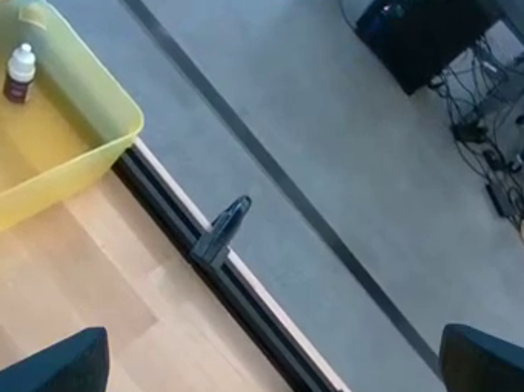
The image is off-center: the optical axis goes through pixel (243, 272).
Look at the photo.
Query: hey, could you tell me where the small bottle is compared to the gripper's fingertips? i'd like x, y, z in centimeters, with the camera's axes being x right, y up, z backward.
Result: (-16.6, 15.2, -24.4)
